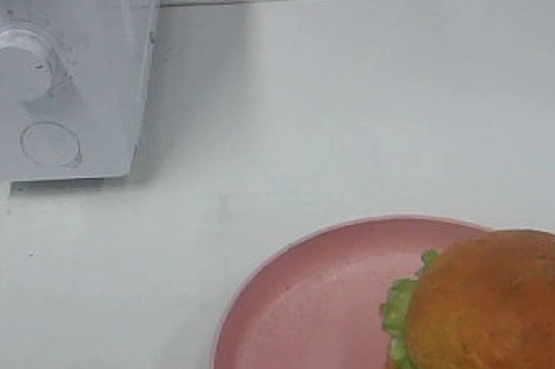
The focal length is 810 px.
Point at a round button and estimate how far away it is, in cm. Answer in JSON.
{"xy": [23, 66], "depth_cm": 43.9}
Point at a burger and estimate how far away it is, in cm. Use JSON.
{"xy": [519, 324], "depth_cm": 32.6}
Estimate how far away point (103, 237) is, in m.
0.502
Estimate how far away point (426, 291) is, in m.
0.358
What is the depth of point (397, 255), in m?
0.463
